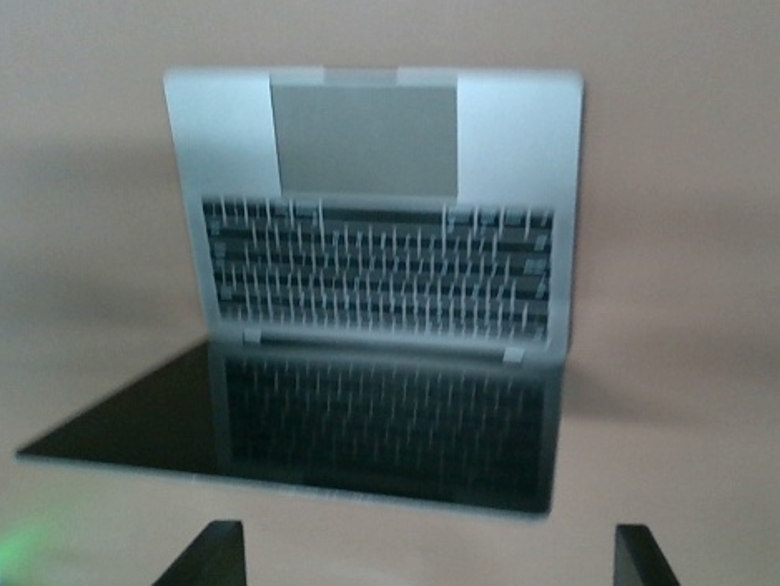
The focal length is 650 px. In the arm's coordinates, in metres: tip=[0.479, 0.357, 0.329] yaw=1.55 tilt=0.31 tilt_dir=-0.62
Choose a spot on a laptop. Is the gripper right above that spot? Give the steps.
Laptop: pixel (380, 215)
Going straight down, the gripper lands at: (537, 227)
Gap right in the image ≈ -0.116 m
Gap up in the image ≈ 0.006 m
Image right, in the arm's axes = (cos(yaw), sin(yaw)) = (cos(1.55), sin(1.55)) = (0.021, 1.000)
Image up, in the arm's axes = (-sin(yaw), cos(yaw)) = (-1.000, 0.021)
Move = gap right × image right + gap up × image up = -0.116 × (0.021, 1.000) + 0.006 × (-1.000, 0.021) = (-0.008, -0.116) m
Target = tip + move = (0.479, 0.357) + (-0.008, -0.116) = (0.471, 0.241) m
Length of the move = √((-0.008)² + (-0.116)²) = 0.116 m
Lined up (within 0.02 m)? 0.116 ≥ 0.02, so no
